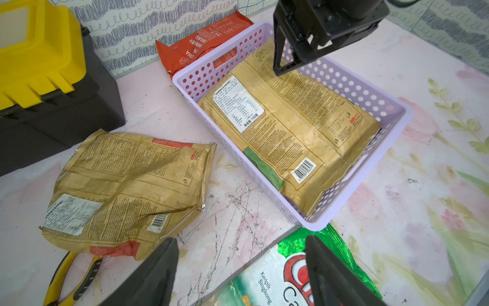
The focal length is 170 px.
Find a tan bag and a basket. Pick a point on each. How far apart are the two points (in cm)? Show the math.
Tan bag: pixel (130, 194), depth ≈ 27.6 cm
Basket: pixel (201, 75), depth ≈ 36.2 cm
Gap in the image plane ≈ 23.3 cm
Depth gap = 36.2 - 27.6 = 8.6 cm
Total distance = √(gap in the image plane² + depth gap²) = √(23.3² + 8.6²) = 24.8 cm
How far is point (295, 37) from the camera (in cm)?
19.4
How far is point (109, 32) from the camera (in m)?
0.396
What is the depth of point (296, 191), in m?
0.282
